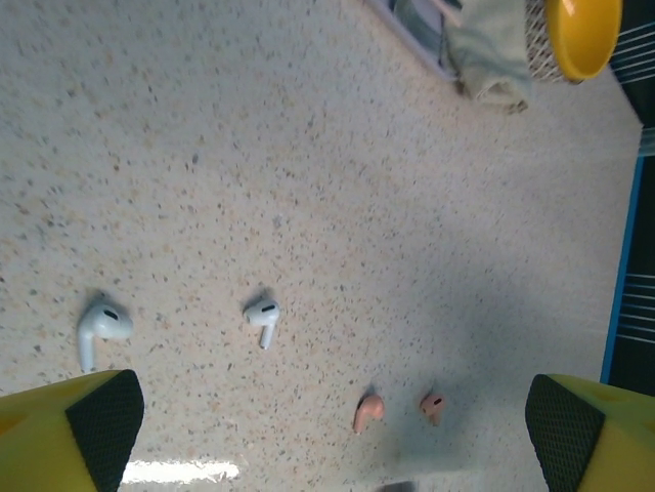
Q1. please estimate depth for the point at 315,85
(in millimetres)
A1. 272

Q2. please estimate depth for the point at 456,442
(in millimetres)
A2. 395

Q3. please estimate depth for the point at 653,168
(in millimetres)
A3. 730

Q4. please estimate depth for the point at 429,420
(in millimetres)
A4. 366

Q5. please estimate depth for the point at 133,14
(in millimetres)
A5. 202

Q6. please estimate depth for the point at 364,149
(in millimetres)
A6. 302

